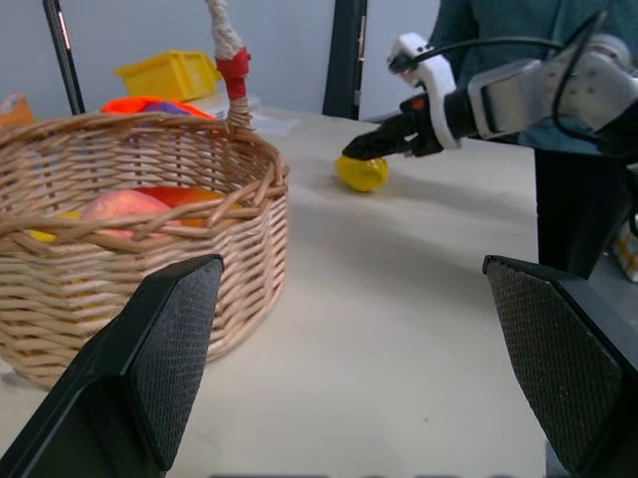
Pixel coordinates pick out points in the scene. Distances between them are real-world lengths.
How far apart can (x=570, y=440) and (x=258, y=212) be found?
17.3 cm

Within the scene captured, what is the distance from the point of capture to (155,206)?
0.249 metres

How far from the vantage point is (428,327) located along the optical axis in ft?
0.864

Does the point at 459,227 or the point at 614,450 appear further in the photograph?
the point at 459,227

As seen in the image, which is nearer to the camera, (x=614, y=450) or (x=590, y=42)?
(x=614, y=450)

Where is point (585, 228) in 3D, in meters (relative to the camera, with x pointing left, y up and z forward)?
(-0.559, 0.024, 0.818)

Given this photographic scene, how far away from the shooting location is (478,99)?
0.350 metres

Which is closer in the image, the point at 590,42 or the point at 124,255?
the point at 124,255

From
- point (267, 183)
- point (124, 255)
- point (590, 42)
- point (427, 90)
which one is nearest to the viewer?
point (124, 255)

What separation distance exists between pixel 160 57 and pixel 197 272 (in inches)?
28.31

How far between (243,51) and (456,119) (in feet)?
0.675

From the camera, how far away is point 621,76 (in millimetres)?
292

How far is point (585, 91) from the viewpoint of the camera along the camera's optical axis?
1.005ft

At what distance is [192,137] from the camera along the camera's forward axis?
12.63 inches

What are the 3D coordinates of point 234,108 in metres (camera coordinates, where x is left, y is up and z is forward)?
(0.062, 0.098, 0.291)

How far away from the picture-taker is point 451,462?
7.20 inches

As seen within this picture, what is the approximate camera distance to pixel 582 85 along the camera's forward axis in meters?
0.306

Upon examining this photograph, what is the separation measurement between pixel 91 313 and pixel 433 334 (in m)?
0.198

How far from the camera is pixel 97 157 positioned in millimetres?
311

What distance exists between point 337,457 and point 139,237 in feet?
0.446

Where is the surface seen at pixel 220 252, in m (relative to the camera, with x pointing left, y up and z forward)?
(0.050, -0.006, 0.203)

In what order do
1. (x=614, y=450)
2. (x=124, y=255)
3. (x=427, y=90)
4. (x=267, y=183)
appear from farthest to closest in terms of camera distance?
1. (x=427, y=90)
2. (x=267, y=183)
3. (x=124, y=255)
4. (x=614, y=450)

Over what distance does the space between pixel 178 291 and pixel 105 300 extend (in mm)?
133
